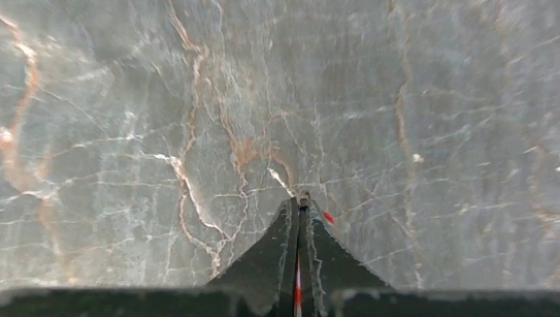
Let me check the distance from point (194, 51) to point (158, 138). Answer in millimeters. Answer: 40 mm
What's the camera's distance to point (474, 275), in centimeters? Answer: 19.6 cm
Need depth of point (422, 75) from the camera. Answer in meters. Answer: 0.201 m
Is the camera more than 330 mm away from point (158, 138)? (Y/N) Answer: N
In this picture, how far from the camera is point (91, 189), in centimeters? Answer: 18.0 cm
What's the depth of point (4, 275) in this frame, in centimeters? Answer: 17.4 cm
